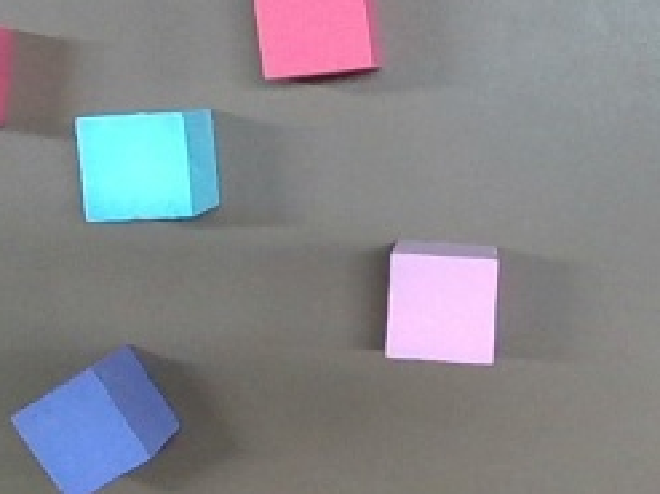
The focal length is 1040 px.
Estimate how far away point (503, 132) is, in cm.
62.1
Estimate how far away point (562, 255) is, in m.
0.63
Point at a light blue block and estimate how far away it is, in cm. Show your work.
Position in the image: (145, 164)
Endpoints: (80, 169), (214, 162)
Apparent size = √((214 − 80)² + (169 − 162)²) = 134 px
Real size ≈ 7.3 cm
Distance = focal length × real size / apparent size = 1040 × 7.3 / 134 = 56.7 cm
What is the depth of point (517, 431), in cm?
64.0
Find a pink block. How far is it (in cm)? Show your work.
Position in the image: (319, 30)
Endpoints: (259, 26), (375, 12)
Apparent size = √((375 − 259)² + (26 − 12)²) = 117 px
Real size ≈ 6.4 cm
Distance = focal length × real size / apparent size = 1040 × 6.4 / 117 = 56.9 cm
